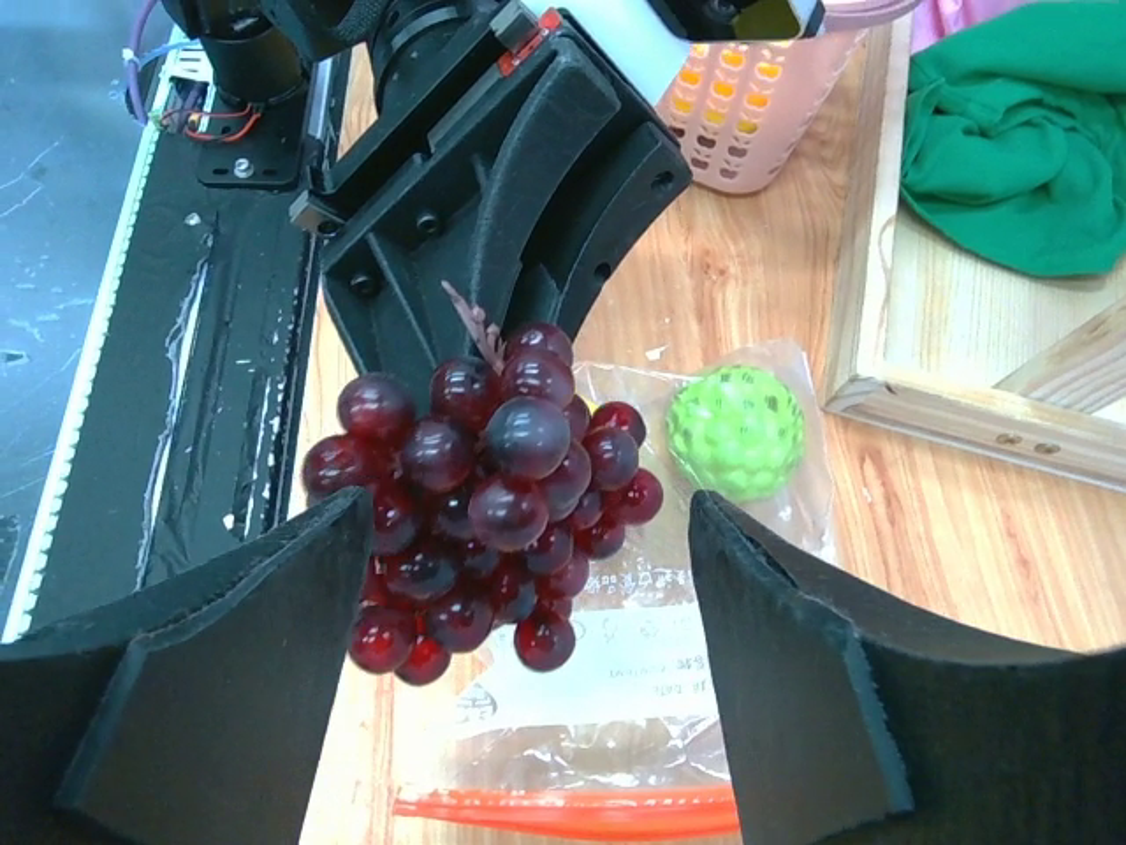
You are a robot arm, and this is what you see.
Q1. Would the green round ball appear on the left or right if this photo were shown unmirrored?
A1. Right.

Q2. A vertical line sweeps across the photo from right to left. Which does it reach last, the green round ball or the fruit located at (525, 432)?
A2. The fruit.

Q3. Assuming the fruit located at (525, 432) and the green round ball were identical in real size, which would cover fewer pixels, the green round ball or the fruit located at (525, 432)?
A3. The green round ball.

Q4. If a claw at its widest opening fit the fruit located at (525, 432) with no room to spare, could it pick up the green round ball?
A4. No.

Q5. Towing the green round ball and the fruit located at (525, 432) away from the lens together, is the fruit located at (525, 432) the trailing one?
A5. Yes.

